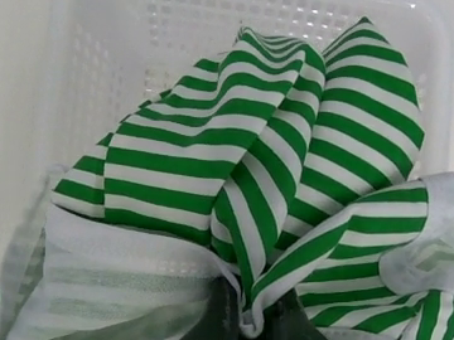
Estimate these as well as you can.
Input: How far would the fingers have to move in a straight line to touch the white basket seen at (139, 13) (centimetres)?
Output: Roughly 28.0 cm.
